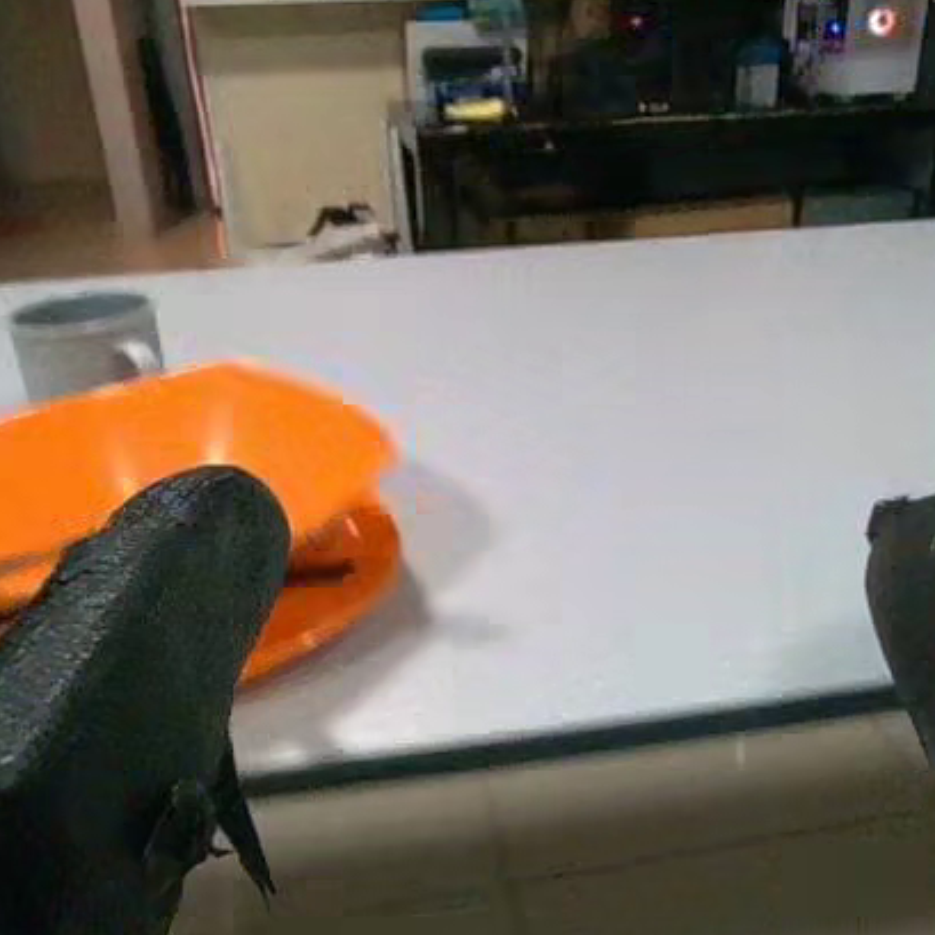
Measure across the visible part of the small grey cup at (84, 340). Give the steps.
Physical size ≈ 7.3 cm
Edges: (16, 358), (155, 323)
Apparent size = √((155 - 16)² + (358 - 323)²) = 143 px
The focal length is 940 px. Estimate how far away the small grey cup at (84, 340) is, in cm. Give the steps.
Depth = focal length × physical size / apparent size = 940 × 7.3 / 143 = 48.0 cm
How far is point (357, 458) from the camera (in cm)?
38.4
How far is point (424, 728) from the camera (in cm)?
32.3
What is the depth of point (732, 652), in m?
0.350
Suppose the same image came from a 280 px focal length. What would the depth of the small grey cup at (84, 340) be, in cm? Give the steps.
Depth = focal length × physical size / apparent size = 280 × 7.3 / 143 = 14.3 cm
